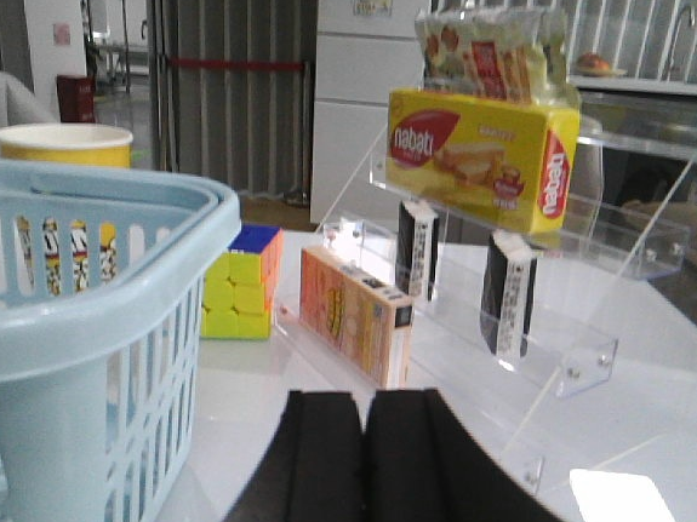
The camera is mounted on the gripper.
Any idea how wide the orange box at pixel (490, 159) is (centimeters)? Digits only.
9.3
